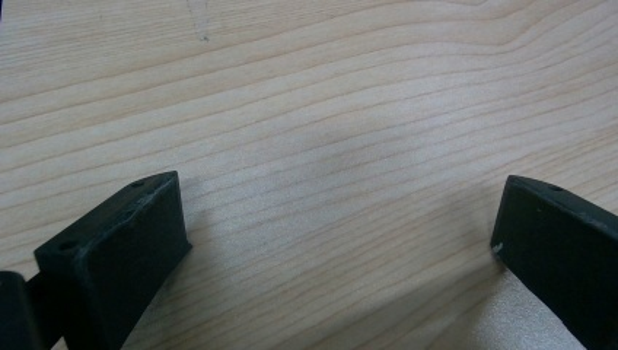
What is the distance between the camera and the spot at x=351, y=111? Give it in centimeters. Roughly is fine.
15 centimeters.
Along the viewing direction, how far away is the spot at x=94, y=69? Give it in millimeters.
145 millimeters.
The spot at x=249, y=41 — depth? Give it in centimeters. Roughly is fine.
16 centimeters.
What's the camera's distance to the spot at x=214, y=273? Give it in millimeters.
118 millimeters.
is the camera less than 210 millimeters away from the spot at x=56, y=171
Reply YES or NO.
YES.
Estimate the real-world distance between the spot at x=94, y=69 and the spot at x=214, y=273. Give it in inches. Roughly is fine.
4 inches.
